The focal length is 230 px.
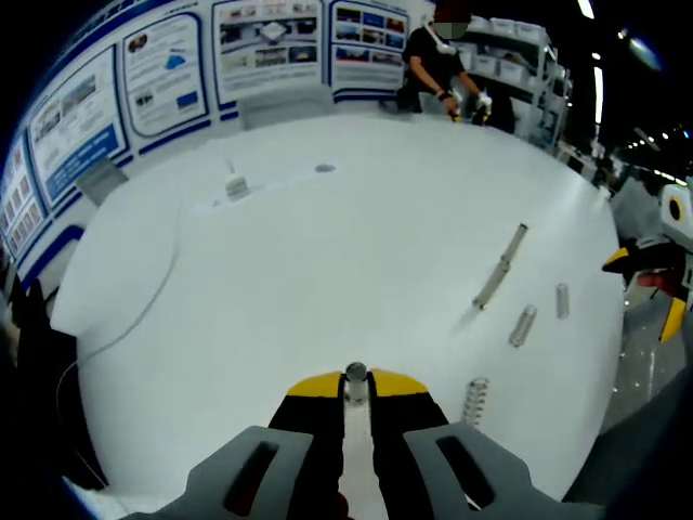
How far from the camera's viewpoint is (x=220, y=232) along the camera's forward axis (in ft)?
0.92

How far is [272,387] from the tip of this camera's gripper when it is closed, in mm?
82

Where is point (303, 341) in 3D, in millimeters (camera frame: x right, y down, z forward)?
(-39, 63, 181)

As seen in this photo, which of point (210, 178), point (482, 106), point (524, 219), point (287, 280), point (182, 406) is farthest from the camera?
point (482, 106)

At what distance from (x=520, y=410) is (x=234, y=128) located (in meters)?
2.22

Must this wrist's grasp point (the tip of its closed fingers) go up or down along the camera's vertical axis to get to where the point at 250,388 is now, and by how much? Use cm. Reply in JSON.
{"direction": "down", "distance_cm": 3.8}

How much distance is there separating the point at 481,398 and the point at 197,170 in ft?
2.25

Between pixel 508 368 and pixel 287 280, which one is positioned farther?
pixel 287 280

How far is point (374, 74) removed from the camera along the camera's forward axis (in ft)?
5.75

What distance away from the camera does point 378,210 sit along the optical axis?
0.32 meters

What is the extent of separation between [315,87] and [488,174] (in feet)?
2.65

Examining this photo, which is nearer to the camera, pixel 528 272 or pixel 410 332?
pixel 410 332

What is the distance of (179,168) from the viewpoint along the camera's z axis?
1.627 ft

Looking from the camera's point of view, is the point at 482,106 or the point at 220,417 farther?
the point at 482,106

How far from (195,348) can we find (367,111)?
2576 mm

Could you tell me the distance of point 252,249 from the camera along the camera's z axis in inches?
10.11

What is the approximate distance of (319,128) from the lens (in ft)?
2.23

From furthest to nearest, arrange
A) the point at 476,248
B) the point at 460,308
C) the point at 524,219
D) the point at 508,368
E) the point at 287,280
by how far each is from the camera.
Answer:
the point at 524,219 > the point at 476,248 > the point at 287,280 > the point at 460,308 > the point at 508,368

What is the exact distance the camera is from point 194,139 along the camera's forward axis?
1.37 metres

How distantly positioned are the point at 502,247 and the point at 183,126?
7.040 ft

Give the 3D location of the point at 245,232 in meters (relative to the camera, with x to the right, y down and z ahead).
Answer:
(-0.139, -0.044, 0.279)

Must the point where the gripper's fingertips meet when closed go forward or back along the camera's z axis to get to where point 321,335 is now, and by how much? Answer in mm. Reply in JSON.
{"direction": "forward", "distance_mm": 71}

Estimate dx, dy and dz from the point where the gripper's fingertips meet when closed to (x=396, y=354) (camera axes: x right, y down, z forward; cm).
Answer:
(3.4, 1.4, 5.9)

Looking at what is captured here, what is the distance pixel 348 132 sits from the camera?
0.63m

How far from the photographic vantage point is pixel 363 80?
1.77 metres

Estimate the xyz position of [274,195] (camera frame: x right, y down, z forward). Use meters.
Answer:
(-0.122, -0.112, 0.344)

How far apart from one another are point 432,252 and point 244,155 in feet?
1.71
